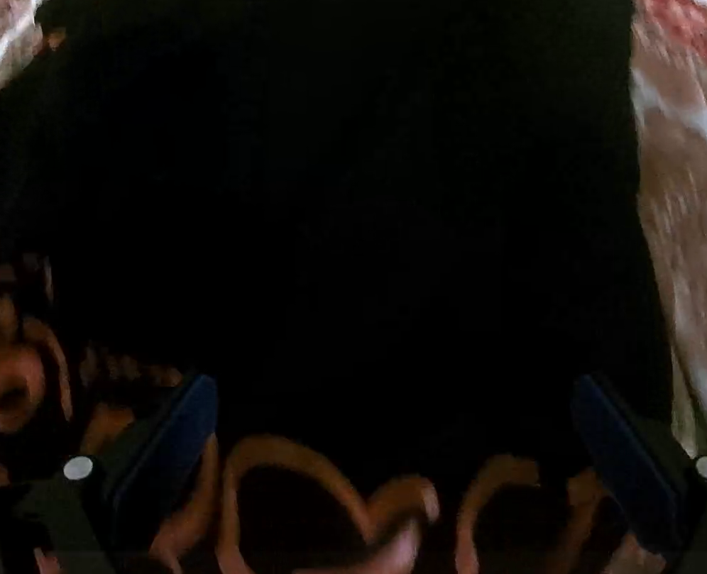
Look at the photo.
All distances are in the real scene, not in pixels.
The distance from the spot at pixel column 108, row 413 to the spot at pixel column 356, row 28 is 24.6 centimetres.
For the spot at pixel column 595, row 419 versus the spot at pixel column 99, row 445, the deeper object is the spot at pixel column 99, row 445.
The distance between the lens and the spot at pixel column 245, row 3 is 24.0 centimetres.
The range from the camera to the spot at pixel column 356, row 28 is 22.8 centimetres.
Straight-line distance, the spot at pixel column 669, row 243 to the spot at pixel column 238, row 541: 25.5 centimetres.
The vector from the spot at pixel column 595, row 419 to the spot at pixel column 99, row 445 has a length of 19.3 centimetres.
